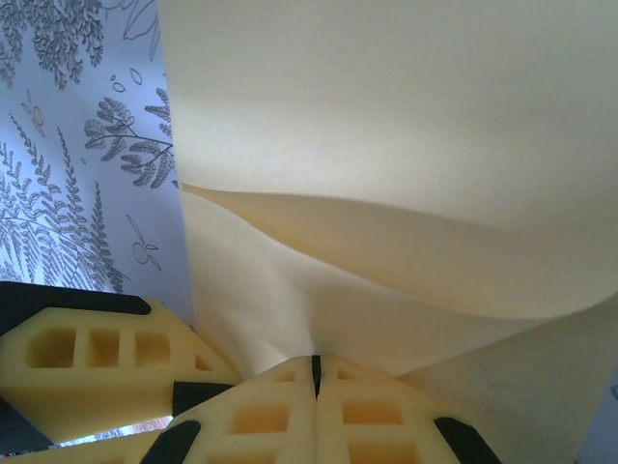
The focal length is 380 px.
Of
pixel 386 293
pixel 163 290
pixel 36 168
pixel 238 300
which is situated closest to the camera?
pixel 386 293

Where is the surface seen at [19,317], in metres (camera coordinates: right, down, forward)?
(-0.070, 0.020, 0.089)

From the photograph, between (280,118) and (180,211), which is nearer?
(280,118)

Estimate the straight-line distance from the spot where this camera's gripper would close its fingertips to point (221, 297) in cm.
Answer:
3.5

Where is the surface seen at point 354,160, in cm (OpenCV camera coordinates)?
(0.8, -1.4, 7.4)

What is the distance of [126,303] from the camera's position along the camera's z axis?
107 mm

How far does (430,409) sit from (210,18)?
9.2 centimetres

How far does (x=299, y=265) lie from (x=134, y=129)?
0.070m

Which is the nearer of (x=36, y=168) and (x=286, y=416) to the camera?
(x=286, y=416)

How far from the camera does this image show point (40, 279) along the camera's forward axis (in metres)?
0.199

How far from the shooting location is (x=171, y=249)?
11.9 centimetres

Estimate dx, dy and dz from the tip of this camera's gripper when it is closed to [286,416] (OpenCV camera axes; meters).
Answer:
(-0.006, -0.002, -0.024)

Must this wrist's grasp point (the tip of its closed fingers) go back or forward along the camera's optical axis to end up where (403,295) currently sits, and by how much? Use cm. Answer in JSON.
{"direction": "back", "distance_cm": 2.0}

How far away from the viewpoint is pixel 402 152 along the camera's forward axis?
68 mm

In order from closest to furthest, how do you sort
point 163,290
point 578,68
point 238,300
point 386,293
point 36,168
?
point 578,68, point 386,293, point 238,300, point 163,290, point 36,168

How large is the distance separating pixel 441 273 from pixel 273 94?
0.164ft

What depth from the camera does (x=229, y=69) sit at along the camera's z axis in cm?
8.6

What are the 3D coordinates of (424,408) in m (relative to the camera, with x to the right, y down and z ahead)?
(0.020, 0.031, 0.065)

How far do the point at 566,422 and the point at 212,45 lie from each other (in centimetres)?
10.4

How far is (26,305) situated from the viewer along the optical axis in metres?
0.091

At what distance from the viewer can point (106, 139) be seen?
0.123 m

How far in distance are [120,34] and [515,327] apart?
0.121 metres

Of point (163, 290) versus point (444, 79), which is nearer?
point (444, 79)

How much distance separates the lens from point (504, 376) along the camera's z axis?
2.70 inches

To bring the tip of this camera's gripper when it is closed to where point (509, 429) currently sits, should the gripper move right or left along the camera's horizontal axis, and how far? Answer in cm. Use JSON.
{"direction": "right", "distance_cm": 3.6}

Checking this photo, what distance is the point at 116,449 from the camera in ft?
0.271
